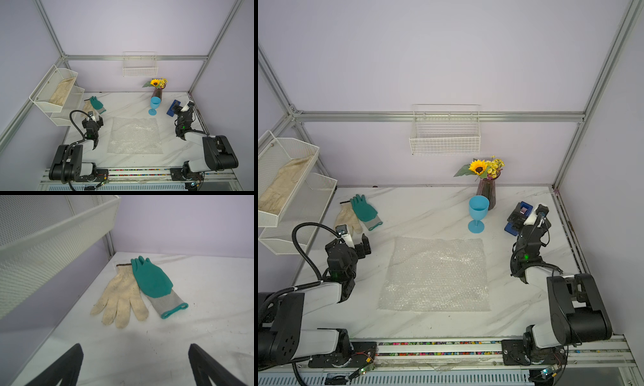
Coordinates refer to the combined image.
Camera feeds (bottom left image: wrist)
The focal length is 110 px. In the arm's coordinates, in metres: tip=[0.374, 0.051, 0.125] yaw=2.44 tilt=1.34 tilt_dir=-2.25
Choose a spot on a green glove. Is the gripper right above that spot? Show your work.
Green glove: at (152, 279)
Spot straight below the gripper: (143, 380)
Offset right in the picture ≈ 0.032 m
Offset up in the picture ≈ 0.188 m
Picture right, in the arm's axes = (cos(yaw), sin(yaw)) = (cos(2.44), sin(2.44)) = (-0.764, 0.645)
Picture up, in the arm's axes = (-sin(yaw), cos(yaw)) = (-0.645, -0.764)
Move = offset right × picture right + offset up × picture up = 0.032 × (-0.764, 0.645) + 0.188 × (-0.645, -0.764) = (-0.146, -0.123) m
Target = tip + move = (0.374, 0.051) + (-0.146, -0.123) = (0.228, -0.072) m
Length of the move = √((-0.146)² + (-0.123)²) = 0.191 m
Lined up (within 0.02 m)? 0.191 ≥ 0.02, so no
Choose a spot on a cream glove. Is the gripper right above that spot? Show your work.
Cream glove: at (120, 297)
Spot straight below the gripper: (143, 380)
Offset right in the picture ≈ -0.051 m
Offset up in the picture ≈ 0.157 m
Picture right, in the arm's axes = (cos(yaw), sin(yaw)) = (cos(2.44), sin(2.44)) = (-0.764, 0.645)
Picture up, in the arm's axes = (-sin(yaw), cos(yaw)) = (-0.645, -0.764)
Move = offset right × picture right + offset up × picture up = -0.051 × (-0.764, 0.645) + 0.157 × (-0.645, -0.764) = (-0.062, -0.153) m
Target = tip + move = (0.374, 0.051) + (-0.062, -0.153) = (0.312, -0.102) m
Length of the move = √((-0.062)² + (-0.153)²) = 0.165 m
Lined up (within 0.02 m)? 0.165 ≥ 0.02, so no
